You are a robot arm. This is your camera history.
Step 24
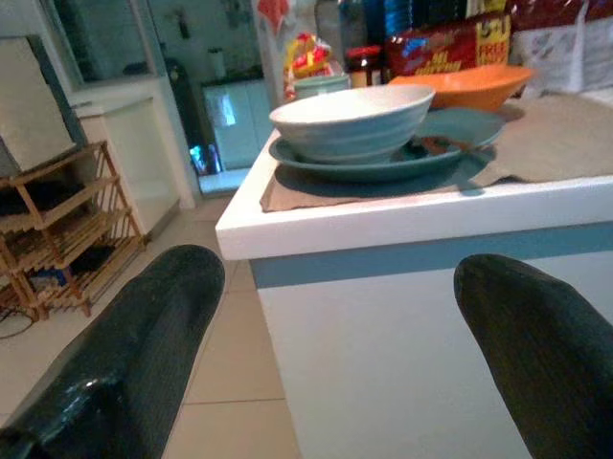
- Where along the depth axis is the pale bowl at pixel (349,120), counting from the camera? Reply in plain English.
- The pale bowl at pixel (349,120) appears at a camera distance of 12.1 inches.
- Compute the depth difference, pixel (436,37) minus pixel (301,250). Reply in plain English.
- In this image, pixel (436,37) is behind pixel (301,250) by roughly 10.2 inches.
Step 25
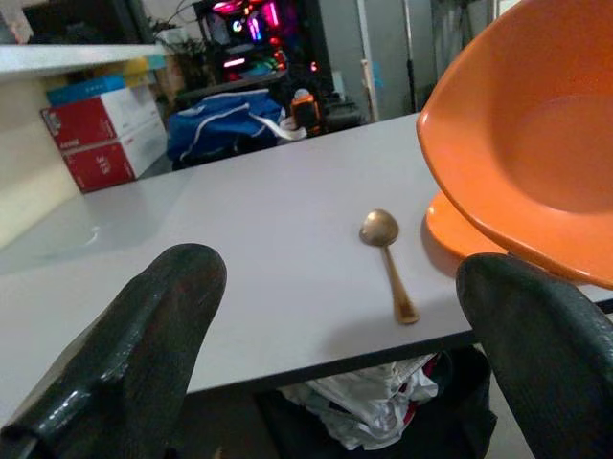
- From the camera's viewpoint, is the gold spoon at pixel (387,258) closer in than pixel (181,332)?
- nope
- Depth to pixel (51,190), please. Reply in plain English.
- The distance between the lens and pixel (51,190) is 34.3 inches.
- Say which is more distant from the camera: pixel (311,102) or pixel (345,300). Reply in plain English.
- Between pixel (311,102) and pixel (345,300), the more distant from the lens is pixel (311,102).
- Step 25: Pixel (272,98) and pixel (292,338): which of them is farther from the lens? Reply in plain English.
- From the camera's viewpoint, the farther of pixel (272,98) and pixel (292,338) is pixel (272,98).
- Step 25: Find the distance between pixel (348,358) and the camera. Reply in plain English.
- Pixel (348,358) lies at roughly 11.8 inches from the camera.
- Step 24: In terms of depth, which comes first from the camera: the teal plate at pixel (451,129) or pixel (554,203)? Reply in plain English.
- Looking at the teal plate at pixel (451,129) and pixel (554,203), what sits nearer the lens is pixel (554,203).
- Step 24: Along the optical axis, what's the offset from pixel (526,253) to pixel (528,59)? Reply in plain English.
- Pixel (528,59) is farther from the camera than pixel (526,253) by 9.6 inches.
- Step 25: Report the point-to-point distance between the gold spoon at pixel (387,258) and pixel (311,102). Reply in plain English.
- The distance from the gold spoon at pixel (387,258) to pixel (311,102) is 26.8 inches.
